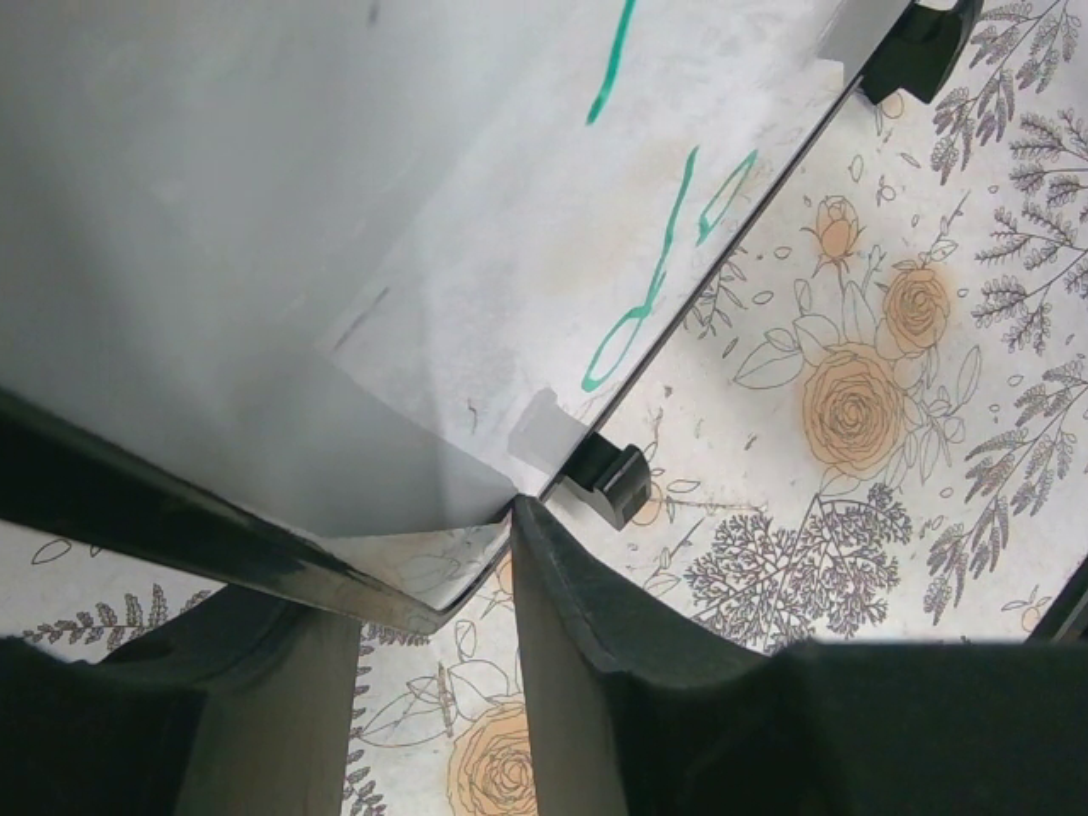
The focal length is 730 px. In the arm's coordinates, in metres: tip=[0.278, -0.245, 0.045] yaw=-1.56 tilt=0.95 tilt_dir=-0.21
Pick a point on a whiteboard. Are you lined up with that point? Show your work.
Whiteboard: at (271, 225)
Spot straight below the gripper: (441, 507)
Offset right in the image ~ -0.040 m
Offset up in the image ~ 0.025 m
Image right, in the arm's axes = (cos(yaw), sin(yaw)) = (cos(-1.56), sin(-1.56)) = (0.011, -1.000)
Image up, in the arm's axes = (-sin(yaw), cos(yaw)) = (1.000, 0.011)
Move = offset right * image right + offset up * image up = -0.040 * (0.011, -1.000) + 0.025 * (1.000, 0.011) = (0.025, 0.040) m
Target = tip + move = (0.278, -0.245) + (0.025, 0.040) = (0.303, -0.205) m
Length of the move = sqrt(0.025**2 + 0.040**2) = 0.047 m
Lined up (within 0.02 m)? 0.047 >= 0.02, so no
